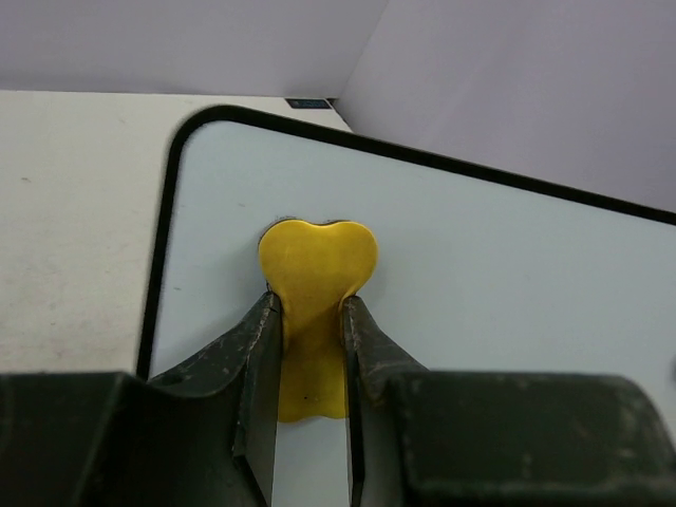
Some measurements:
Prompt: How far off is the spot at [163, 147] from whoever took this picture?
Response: Approximately 61.7 cm

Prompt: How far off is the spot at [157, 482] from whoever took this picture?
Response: Approximately 4.9 cm

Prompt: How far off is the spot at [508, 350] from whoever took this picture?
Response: Approximately 17.4 cm

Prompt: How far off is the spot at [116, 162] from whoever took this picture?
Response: Approximately 56.4 cm

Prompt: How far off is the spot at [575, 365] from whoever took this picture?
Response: Approximately 18.2 cm

